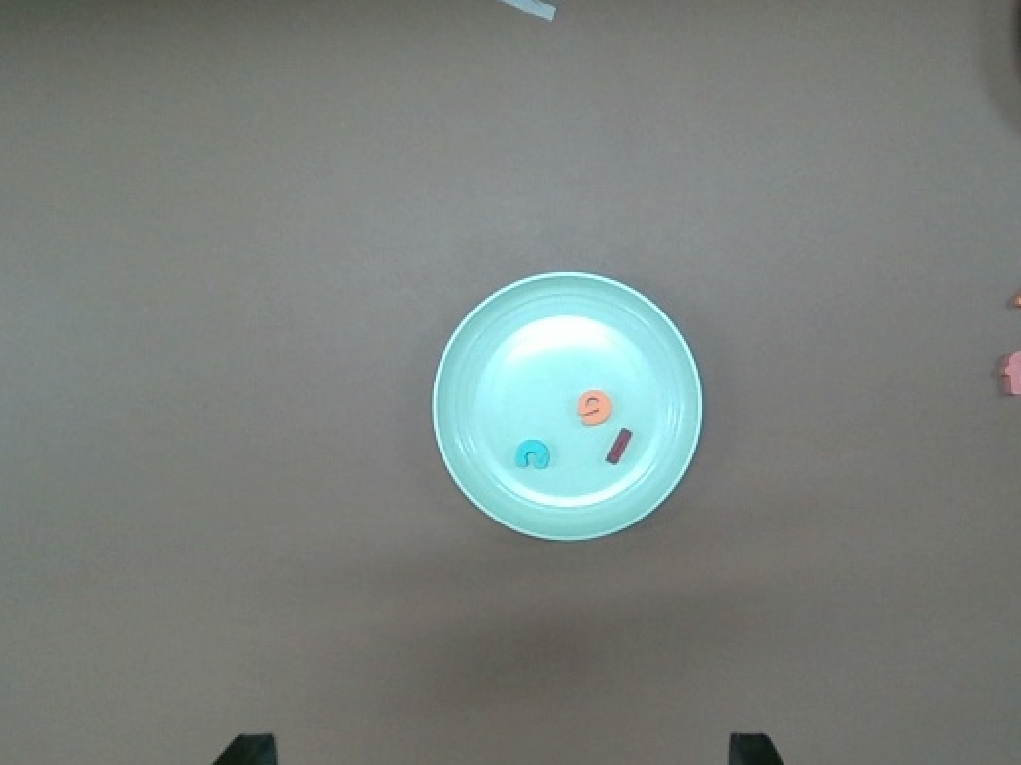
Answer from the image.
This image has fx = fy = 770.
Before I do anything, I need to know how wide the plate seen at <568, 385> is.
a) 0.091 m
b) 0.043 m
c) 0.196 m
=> c) 0.196 m
